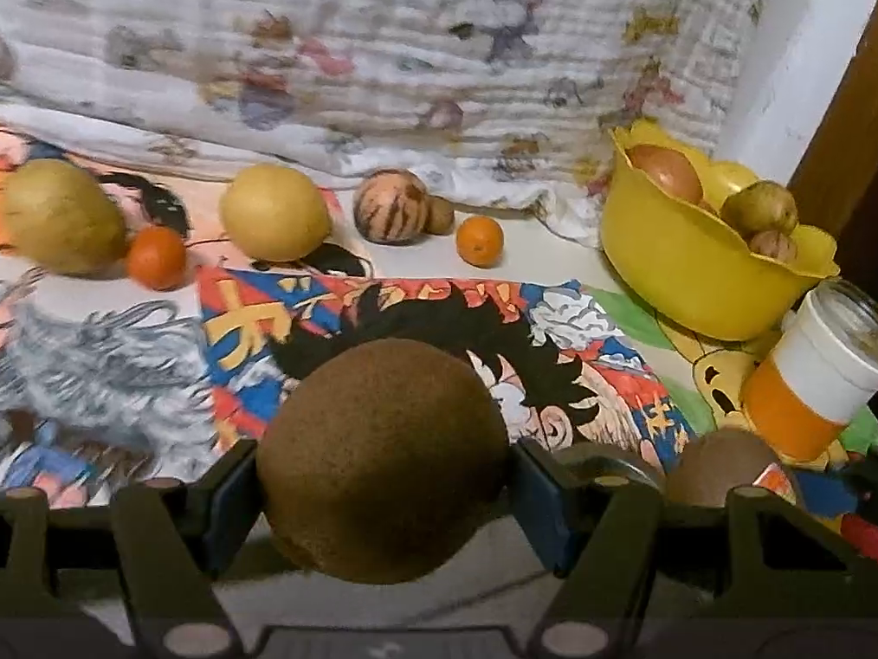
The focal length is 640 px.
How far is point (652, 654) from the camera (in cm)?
5.4
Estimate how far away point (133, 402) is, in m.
0.257
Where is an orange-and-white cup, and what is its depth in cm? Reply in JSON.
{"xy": [835, 355], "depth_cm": 32.4}
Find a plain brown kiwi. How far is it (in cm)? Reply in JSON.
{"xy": [382, 461], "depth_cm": 11.6}
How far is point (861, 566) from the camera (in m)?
0.063
